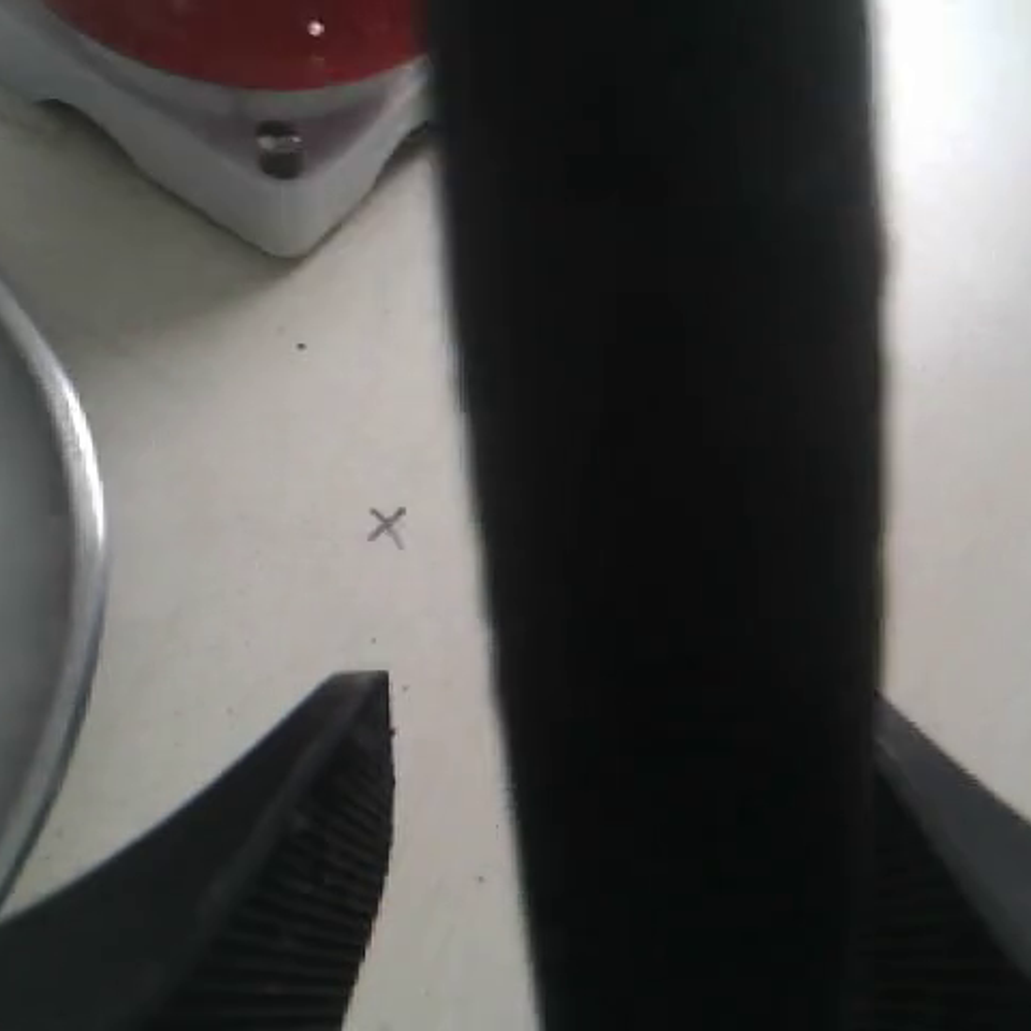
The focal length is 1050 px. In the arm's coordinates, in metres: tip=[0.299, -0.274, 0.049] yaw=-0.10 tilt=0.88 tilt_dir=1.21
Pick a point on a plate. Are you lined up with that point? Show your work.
Plate: at (9, 574)
Where the gripper would land, going straight down: (472, 845)
Offset right in the picture ≈ -0.079 m
Offset up in the picture ≈ 0.037 m
Picture right, in the arm's axes = (cos(yaw), sin(yaw)) = (cos(-0.10), sin(-0.10)) = (0.995, -0.100)
Picture up, in the arm's axes = (-sin(yaw), cos(yaw)) = (0.100, 0.995)
Move = offset right × picture right + offset up × picture up = -0.079 × (0.995, -0.100) + 0.037 × (0.100, 0.995) = (-0.075, 0.045) m
Goal = tip + move = (0.299, -0.274) + (-0.075, 0.045) = (0.224, -0.229) m
Distance to move = √((-0.075)² + 0.045²) = 0.087 m
Lined up (within 0.02 m)? 0.087 ≥ 0.02, so no
